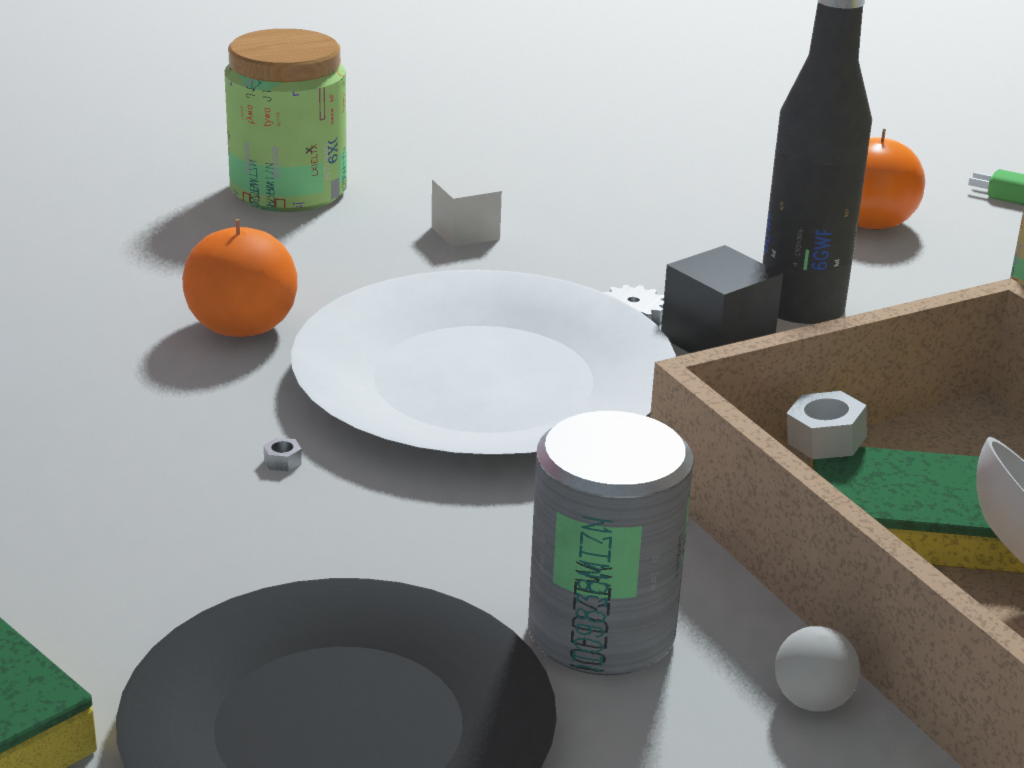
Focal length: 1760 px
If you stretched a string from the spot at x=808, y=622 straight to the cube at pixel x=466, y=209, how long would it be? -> 48.3 cm.
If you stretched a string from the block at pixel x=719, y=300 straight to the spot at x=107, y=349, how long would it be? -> 39.1 cm.
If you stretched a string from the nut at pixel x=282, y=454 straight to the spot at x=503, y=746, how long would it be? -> 27.5 cm.
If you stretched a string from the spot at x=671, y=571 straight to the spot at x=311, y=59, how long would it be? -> 58.6 cm.
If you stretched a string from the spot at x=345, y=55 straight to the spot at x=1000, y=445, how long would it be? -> 89.8 cm.
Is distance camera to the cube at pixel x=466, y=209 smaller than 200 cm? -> Yes.
